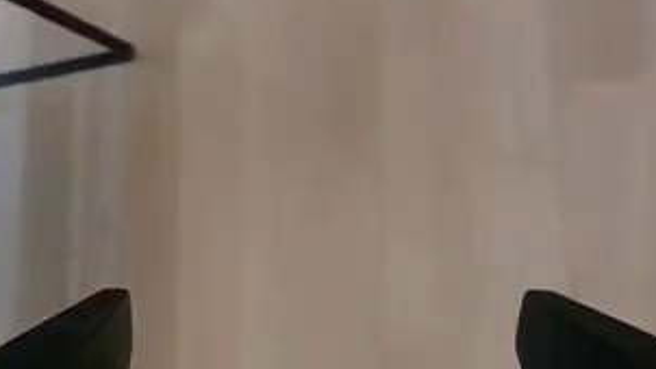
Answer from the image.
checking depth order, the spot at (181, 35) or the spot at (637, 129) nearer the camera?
The spot at (637, 129).
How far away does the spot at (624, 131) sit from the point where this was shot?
Around 37.4 cm.
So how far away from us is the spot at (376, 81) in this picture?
Around 42.7 cm.
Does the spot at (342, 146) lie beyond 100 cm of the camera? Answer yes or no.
No.
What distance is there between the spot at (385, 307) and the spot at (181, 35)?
Around 23.4 cm.
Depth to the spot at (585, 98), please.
Around 38.4 cm.
